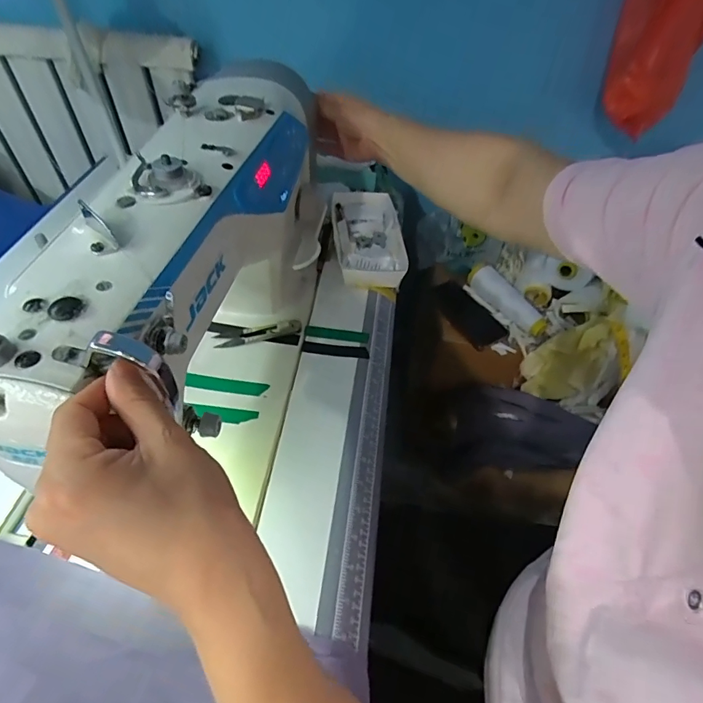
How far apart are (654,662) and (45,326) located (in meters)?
0.360

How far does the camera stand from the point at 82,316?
23.7cm

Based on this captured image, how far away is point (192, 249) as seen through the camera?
30.0 centimetres

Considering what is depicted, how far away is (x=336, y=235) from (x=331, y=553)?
0.428m

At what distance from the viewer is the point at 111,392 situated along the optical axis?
0.208 metres

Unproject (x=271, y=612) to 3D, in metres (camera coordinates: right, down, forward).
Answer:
(-0.034, 0.112, 0.189)

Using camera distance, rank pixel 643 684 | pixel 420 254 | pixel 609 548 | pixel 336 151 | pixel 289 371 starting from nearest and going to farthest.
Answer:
pixel 643 684, pixel 609 548, pixel 289 371, pixel 336 151, pixel 420 254

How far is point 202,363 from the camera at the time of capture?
49.9 centimetres

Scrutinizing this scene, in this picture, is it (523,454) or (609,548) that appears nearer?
(609,548)

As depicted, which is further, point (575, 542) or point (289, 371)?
point (289, 371)

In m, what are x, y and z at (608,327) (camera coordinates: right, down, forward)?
(0.419, -0.039, 0.724)

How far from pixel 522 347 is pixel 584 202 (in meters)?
0.477

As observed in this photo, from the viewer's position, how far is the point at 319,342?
0.530m

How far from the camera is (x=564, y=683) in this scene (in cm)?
27.0

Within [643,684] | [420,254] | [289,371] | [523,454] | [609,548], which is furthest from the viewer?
[420,254]

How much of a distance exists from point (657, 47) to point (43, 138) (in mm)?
1047

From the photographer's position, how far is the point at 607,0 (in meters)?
0.507

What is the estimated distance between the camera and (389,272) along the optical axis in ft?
1.910

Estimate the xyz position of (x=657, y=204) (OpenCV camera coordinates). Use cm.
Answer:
(19.8, -9.5, 28.8)

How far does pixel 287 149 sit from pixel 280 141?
0.051ft

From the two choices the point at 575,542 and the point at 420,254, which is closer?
the point at 575,542

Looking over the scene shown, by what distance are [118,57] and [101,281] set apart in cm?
68.6

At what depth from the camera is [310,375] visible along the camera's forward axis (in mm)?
496
